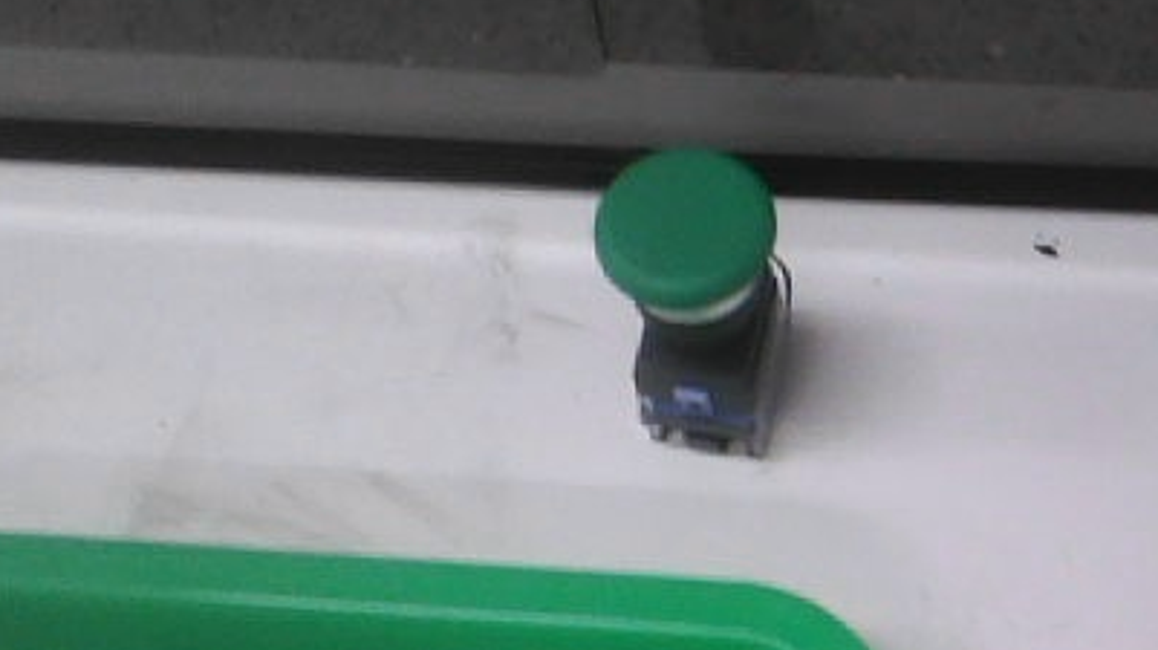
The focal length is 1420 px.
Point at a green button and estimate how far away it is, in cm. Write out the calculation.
Location: (688, 218)
Opposite edges: (596, 231), (775, 231)
Size in pixels = 775 − 596 = 179 px
Real size ≈ 3.7 cm
Depth = focal length × real size ÷ size in pixels = 1420 × 3.7 ÷ 179 = 29.4 cm
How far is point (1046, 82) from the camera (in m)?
0.333
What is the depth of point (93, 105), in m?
0.389
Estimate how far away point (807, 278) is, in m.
0.378
